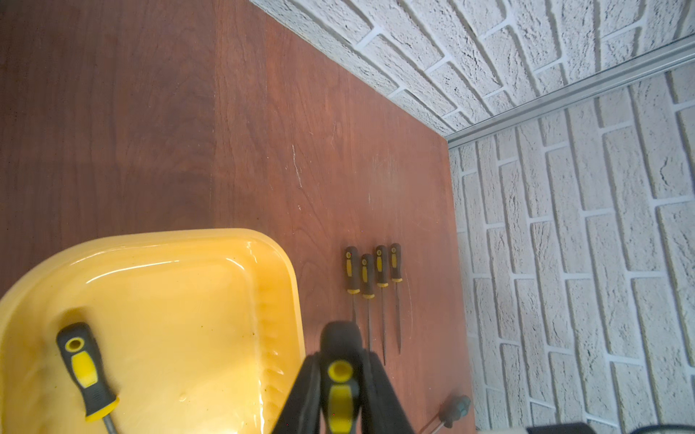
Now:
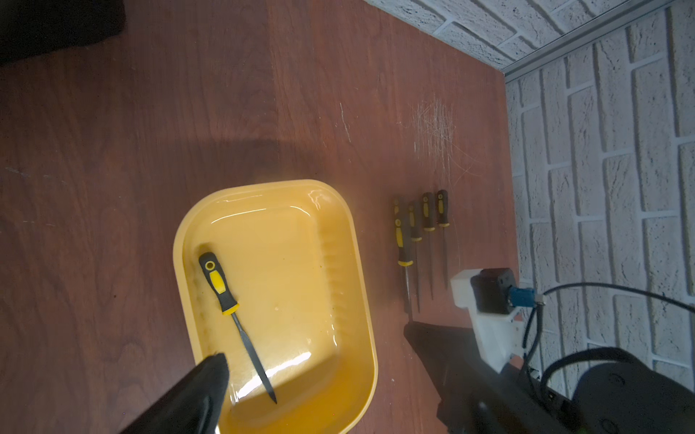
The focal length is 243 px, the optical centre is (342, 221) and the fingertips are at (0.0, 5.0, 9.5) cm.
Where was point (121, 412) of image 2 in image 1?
out of view
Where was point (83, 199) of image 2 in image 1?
out of view
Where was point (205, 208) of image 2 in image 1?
[68, 264]
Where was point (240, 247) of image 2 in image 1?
[135, 313]
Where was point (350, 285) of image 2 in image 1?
[287, 361]
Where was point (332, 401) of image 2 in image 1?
out of view
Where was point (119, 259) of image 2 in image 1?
out of view
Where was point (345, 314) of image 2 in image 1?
[279, 399]
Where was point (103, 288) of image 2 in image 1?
out of view
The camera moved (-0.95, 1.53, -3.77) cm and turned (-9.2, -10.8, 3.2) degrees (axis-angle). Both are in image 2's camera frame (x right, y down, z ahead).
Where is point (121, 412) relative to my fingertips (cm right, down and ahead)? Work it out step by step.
In image 1: out of view, so can't triangulate
Depth by eye ~ 21.3 cm
Right of the camera ~ -19.6 cm
Down from the camera ~ 15.7 cm
From the fingertips = (right, down, depth) - fingertips = (-19.6, 15.7, 21.3) - (0.0, 5.0, 9.5) = (-19.6, 10.7, 11.8) cm
Between the fingers? no
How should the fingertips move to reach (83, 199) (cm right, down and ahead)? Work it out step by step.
In image 1: out of view, so can't triangulate
Depth by eye ~ 20.7 cm
Right of the camera ~ -22.2 cm
Down from the camera ~ -1.8 cm
From the fingertips = (right, down, depth) - fingertips = (-22.2, -1.8, 20.7) - (0.0, 5.0, 9.5) = (-22.2, -6.8, 11.2) cm
Between the fingers? no
